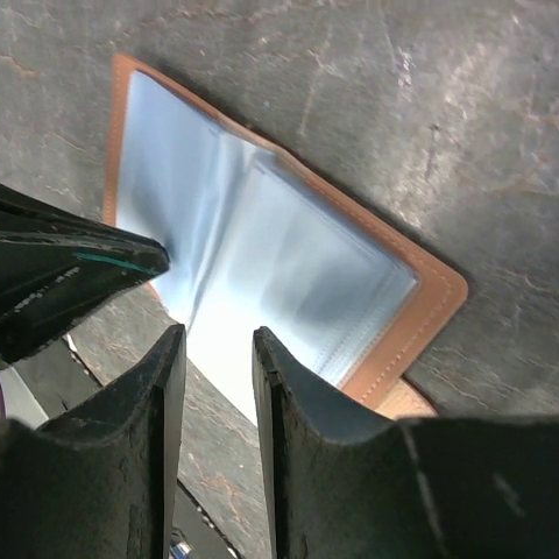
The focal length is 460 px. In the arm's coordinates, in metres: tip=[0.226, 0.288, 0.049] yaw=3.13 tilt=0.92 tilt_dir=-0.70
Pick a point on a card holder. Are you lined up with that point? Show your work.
Card holder: pixel (270, 249)
Going straight down, the gripper lands at: (269, 311)
Gap right in the image ≈ 0.001 m
Gap up in the image ≈ 0.024 m
Image right, in the arm's axes = (cos(yaw), sin(yaw)) = (cos(3.13), sin(3.13)) = (-1.000, 0.012)
Image up, in the arm's axes = (-sin(yaw), cos(yaw)) = (-0.012, -1.000)
Move = gap right × image right + gap up × image up = 0.001 × (-1.000, 0.012) + 0.024 × (-0.012, -1.000) = (-0.001, -0.024) m
Goal = tip + move = (0.226, 0.288) + (-0.001, -0.024) = (0.225, 0.264) m
Distance to move = √((-0.001)² + (-0.024)²) = 0.024 m
Lined up (within 0.02 m)? 0.024 ≥ 0.02, so no
